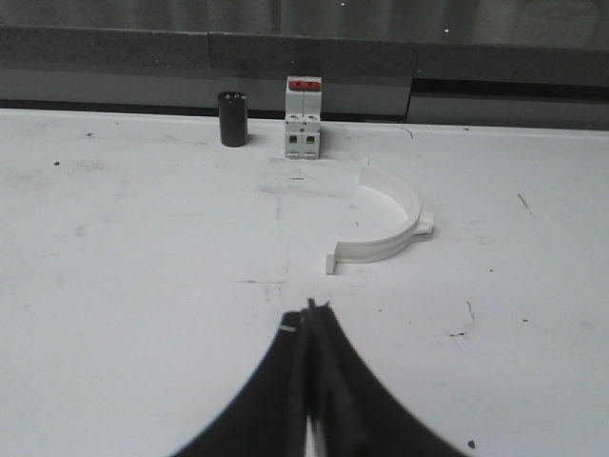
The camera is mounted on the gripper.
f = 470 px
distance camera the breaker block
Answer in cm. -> 46.5 cm
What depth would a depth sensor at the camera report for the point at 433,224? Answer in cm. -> 40.3 cm
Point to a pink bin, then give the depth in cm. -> Can't see any pink bin
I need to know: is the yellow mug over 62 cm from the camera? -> No yellow mug in view
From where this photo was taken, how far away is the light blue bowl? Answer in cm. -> Not visible
